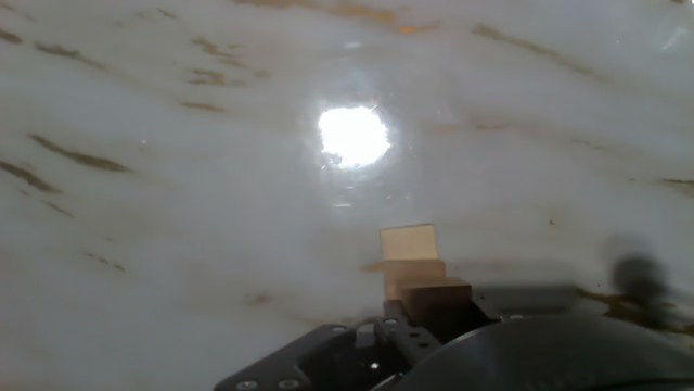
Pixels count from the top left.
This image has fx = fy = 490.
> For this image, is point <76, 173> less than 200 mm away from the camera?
no
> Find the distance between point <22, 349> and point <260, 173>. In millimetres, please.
roughly 190 mm
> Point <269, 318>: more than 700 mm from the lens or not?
no
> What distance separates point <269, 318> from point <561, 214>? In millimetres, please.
roughly 185 mm
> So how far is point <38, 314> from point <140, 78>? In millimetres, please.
roughly 163 mm
